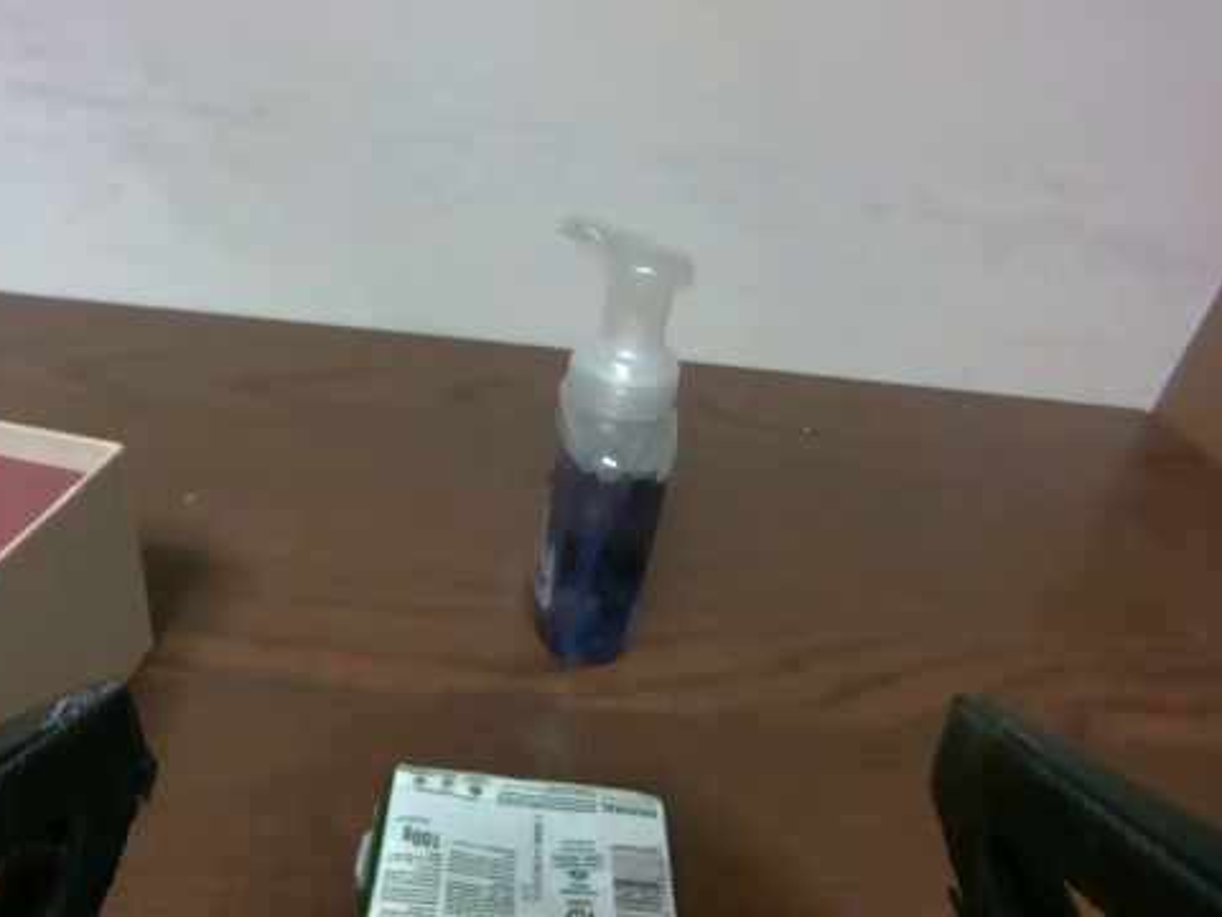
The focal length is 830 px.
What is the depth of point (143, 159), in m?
0.540
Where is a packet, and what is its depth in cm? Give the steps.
Position in the image: (523, 849)
Edges: (375, 840), (668, 840)
Span in the image = 668 - 375 = 293 px
True span ≈ 8.7 cm
Depth = focal length * true span / span in the image = 830 * 8.7 / 293 = 24.6 cm
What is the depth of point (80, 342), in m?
0.537
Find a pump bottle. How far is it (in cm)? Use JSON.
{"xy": [604, 520], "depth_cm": 30.9}
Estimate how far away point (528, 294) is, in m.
0.597
